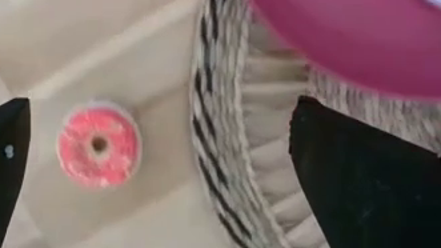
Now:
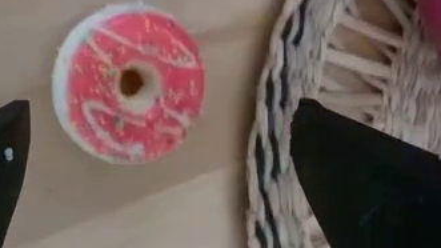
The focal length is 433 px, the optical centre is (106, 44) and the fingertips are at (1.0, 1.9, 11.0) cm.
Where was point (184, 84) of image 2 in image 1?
[122, 141]
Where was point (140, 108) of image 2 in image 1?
[103, 158]
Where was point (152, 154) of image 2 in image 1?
[114, 183]
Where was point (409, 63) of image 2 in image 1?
[325, 73]
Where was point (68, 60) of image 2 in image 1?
[61, 141]
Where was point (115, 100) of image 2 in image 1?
[86, 157]
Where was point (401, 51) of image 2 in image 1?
[312, 68]
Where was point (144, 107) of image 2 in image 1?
[106, 157]
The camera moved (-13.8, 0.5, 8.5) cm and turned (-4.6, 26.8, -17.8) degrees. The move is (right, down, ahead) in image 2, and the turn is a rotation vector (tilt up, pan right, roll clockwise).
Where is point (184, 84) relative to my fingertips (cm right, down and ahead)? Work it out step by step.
In image 1: (122, 141)
Lens distortion: small
With the camera's turn undone = (122, 141) rotated by (4.6, -26.8, 17.8) degrees = (-118, 80)
Shift in x = -118 - 184 = -302 px
Pixels from centre = -118 - 106 = -224 px
Depth = (focal length * move right - pixels from centre * move ahead) / shift = (433 * (-13.8) - (-224) * 8.5) / (-302) = (-5975.4 - (-1904)) / (-302) = -4071.4 / (-302) = 13.5 cm
Right of the camera = (x - centre x) * depth / focal length = (184 - 106) * 13.5 / 433 = 2.4 cm
Down from the camera = (y - centre y) * depth / focal length = (84 - 44) * 13.5 / 433 = 1.2 cm
From the fingertips = (right, down, depth) - fingertips = (2.4, 1.2, 13.5) - (1.0, 1.9, 11.0) = (1.4, -0.7, 2.5) cm
Would closing now pinch that exact spot? no
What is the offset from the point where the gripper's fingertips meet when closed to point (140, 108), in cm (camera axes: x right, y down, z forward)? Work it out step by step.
In image 1: (103, 158)
Lens distortion: small
With the camera's turn undone = (103, 158) rotated by (4.6, -26.8, 17.8) degrees = (-147, 93)
Shift in x = -147 - 140 = -287 px
Pixels from centre = -147 - 106 = -253 px
Depth = (focal length * move right - pixels from centre * move ahead) / shift = (433 * (-13.8) - (-253) * 8.5) / (-287) = (-5975.4 - (-2150.5)) / (-287) = -3824.9 / (-287) = 13.3 cm
Right of the camera = (x - centre x) * depth / focal length = (140 - 106) * 13.3 / 433 = 1.0 cm
Down from the camera = (y - centre y) * depth / focal length = (108 - 44) * 13.3 / 433 = 2.0 cm
From the fingertips = (right, down, depth) - fingertips = (1.0, 2.0, 13.3) - (1.0, 1.9, 11.0) = (0.0, 0.1, 2.3) cm
Would closing now pinch that exact spot? no
